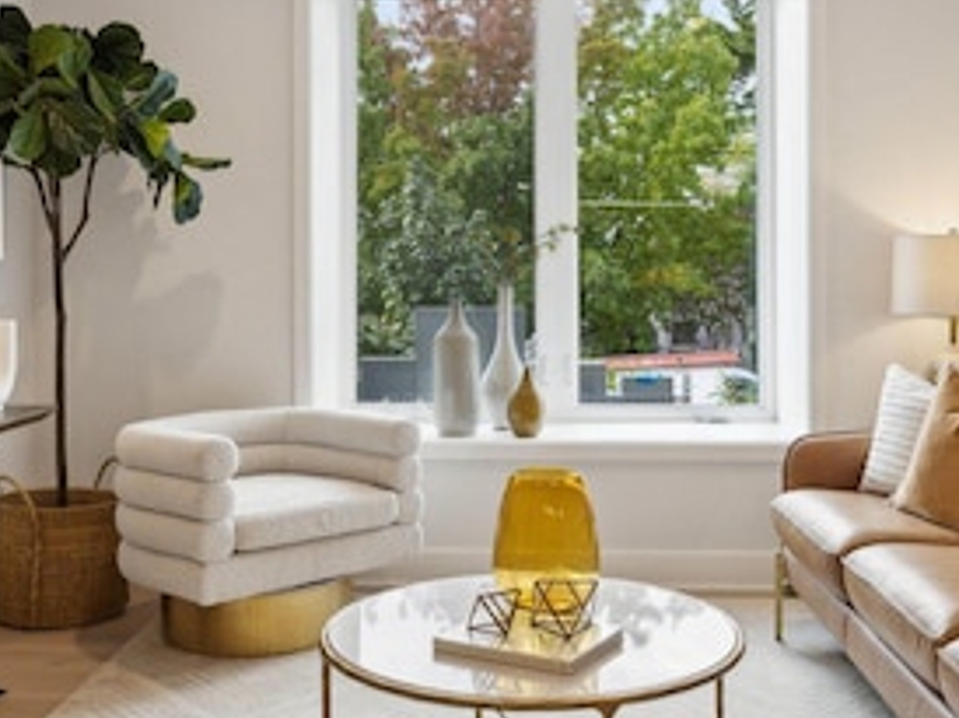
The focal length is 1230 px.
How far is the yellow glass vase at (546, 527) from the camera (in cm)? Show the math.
Endpoints: (532, 465), (532, 589)
True size ≈ 25.5 cm
Size in the image = 589 - 465 = 124 px
Distance from the camera = focal length * true size / size in the image = 1230 * 25.5 / 124 = 252.9 cm
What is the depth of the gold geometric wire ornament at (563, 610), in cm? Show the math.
Endpoints: (528, 606), (593, 606)
True size ≈ 13.5 cm
Size in the image = 593 - 528 = 65 px
Distance from the camera = focal length * true size / size in the image = 1230 * 13.5 / 65 = 255.5 cm
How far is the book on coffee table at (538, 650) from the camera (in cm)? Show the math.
Endpoints: (432, 654), (622, 646)
True size ≈ 37.0 cm
Size in the image = sqrt((622 - 432)^2 + (654 - 646)^2) = 190 px
Distance from the camera = focal length * true size / size in the image = 1230 * 37.0 / 190 = 239.5 cm
